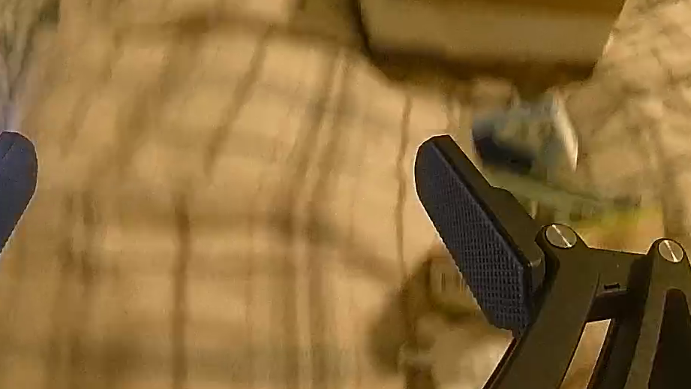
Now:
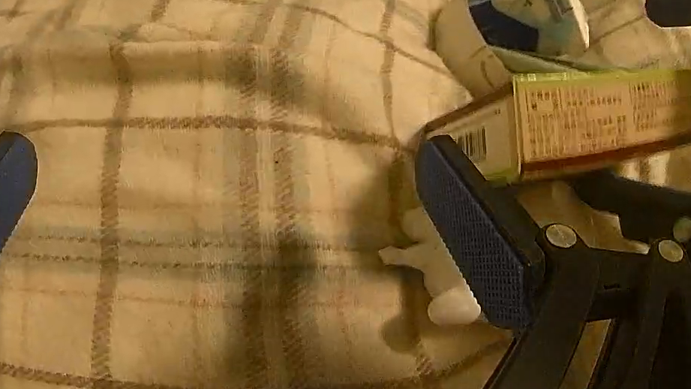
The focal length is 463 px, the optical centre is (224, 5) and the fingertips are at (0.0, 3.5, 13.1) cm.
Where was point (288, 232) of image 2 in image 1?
[319, 346]
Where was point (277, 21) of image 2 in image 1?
[311, 172]
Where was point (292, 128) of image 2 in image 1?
[323, 264]
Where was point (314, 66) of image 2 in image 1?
[342, 215]
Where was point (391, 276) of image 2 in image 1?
[399, 375]
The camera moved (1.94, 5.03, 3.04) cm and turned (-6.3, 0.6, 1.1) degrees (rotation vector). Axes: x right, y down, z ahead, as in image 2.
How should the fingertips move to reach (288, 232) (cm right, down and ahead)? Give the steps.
In image 1: (319, 346)
Lens distortion: too large to triangulate
Depth ≈ 13.2 cm
Right of the camera ≈ 2.0 cm
Down from the camera ≈ 7.1 cm
Offset = (right, down, depth) − fingertips = (2.0, 7.1, 13.2) − (0.0, 3.5, 13.1) = (2.0, 3.6, 0.1) cm
Between the fingers? no
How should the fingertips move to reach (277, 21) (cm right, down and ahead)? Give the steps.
In image 1: (311, 172)
Lens distortion: too large to triangulate
Depth ≈ 18.8 cm
Right of the camera = (x − centre x) × depth / focal length = (277 − 224) × 18.8 / 463 = 2.2 cm
Down from the camera = (y − centre y) × depth / focal length = (21 − 5) × 18.8 / 463 = 0.6 cm
Offset = (right, down, depth) − fingertips = (2.2, 0.6, 18.8) − (0.0, 3.5, 13.1) = (2.2, -2.9, 5.7) cm
Between the fingers? no
